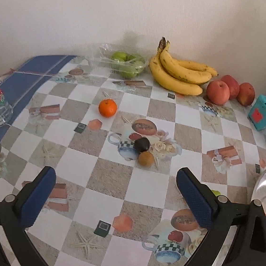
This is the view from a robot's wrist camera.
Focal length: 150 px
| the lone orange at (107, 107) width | 0.040 metres |
